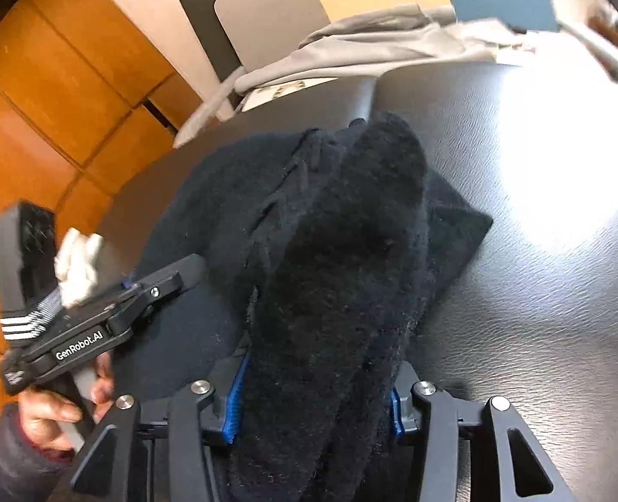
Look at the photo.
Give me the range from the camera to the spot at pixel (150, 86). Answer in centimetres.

Approximately 96.0 cm.

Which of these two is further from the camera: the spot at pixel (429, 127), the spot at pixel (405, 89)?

Farther: the spot at pixel (405, 89)

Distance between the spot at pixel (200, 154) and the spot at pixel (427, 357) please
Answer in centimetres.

42.8 cm

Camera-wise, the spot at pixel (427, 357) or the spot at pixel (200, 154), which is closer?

The spot at pixel (427, 357), by the look of it.

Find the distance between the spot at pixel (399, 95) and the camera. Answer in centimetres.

I'd say 24.1 cm.

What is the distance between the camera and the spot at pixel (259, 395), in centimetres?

Around 7.5 cm.

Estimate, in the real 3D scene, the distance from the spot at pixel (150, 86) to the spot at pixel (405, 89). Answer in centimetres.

About 133.0 cm, straight-line.

